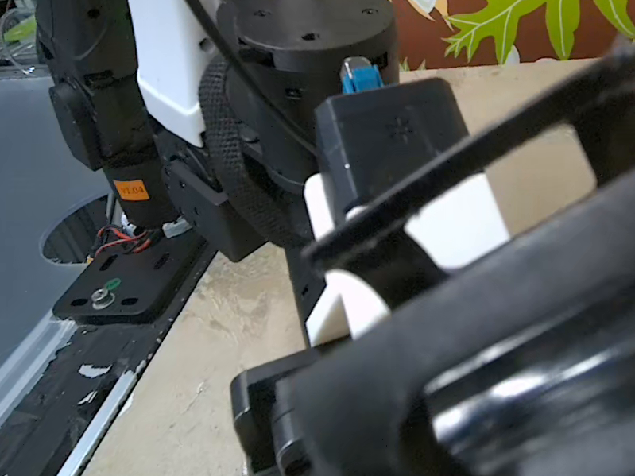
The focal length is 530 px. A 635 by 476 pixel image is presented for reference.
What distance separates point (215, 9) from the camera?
0.216 metres

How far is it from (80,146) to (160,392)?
0.153 metres

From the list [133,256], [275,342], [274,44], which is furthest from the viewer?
[133,256]

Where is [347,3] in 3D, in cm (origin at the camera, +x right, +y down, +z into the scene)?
(1.2, -8.5, 20.4)

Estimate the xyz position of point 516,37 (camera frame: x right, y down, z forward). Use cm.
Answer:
(23.8, -22.4, 59.0)

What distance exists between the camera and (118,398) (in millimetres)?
352

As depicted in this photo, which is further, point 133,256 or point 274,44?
point 133,256

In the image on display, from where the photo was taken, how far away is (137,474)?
0.311 metres

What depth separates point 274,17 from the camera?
0.647 ft

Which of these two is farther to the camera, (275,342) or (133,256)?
(133,256)

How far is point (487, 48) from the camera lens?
0.610 metres

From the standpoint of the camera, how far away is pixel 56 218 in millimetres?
513

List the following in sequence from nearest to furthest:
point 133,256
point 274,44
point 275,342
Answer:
point 274,44, point 275,342, point 133,256

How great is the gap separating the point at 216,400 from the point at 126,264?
140 mm

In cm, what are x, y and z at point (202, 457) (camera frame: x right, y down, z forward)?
(-5.1, 10.0, 30.7)

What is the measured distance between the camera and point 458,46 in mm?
619

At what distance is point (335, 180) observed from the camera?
0.353ft

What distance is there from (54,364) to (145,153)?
129 mm

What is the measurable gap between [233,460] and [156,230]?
192 millimetres

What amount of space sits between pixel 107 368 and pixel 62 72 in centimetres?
16.4

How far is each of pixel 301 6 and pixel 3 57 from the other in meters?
0.853

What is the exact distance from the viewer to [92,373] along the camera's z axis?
0.371m
